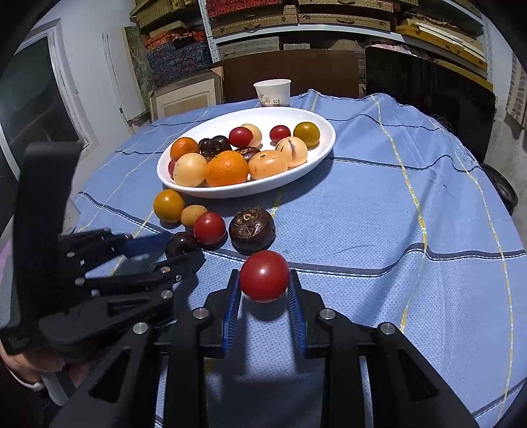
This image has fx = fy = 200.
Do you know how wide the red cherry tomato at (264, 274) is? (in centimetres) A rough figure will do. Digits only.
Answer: 3
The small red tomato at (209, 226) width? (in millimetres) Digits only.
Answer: 29
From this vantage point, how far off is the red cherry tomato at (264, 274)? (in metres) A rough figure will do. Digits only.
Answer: 0.10
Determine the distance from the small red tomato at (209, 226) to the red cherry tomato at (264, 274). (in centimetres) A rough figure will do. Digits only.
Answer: 8
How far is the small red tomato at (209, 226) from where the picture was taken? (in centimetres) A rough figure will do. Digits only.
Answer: 17
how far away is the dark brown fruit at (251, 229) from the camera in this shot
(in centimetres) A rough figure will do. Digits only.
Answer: 16
